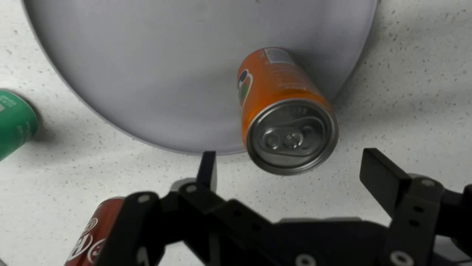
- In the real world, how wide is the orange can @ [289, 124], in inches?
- ~1.9 in
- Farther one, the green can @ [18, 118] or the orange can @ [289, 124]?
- the green can
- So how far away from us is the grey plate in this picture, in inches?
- ~9.1 in
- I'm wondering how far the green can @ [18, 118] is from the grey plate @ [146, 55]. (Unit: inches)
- ~5.0 in
